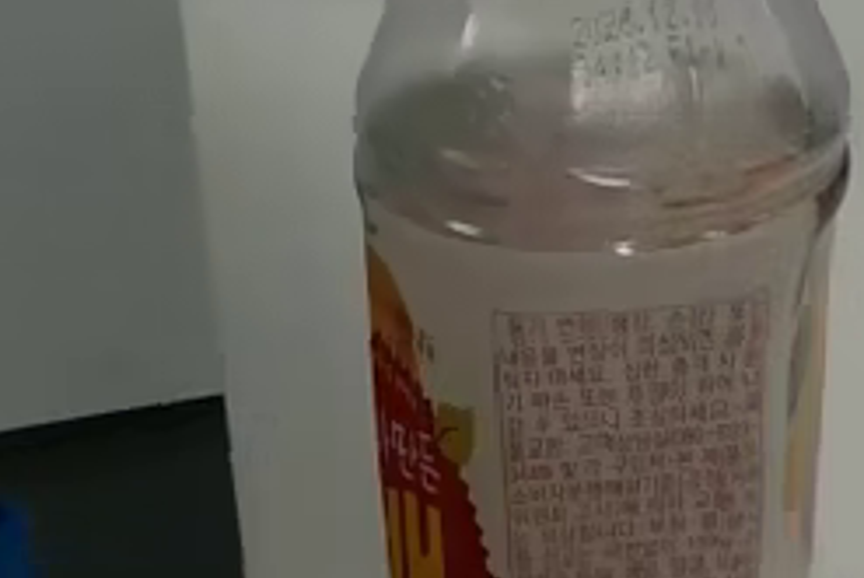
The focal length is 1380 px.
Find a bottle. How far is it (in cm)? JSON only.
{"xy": [599, 397], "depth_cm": 17.2}
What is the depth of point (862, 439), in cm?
35.3
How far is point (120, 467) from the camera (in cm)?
161.3
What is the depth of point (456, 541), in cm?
18.7
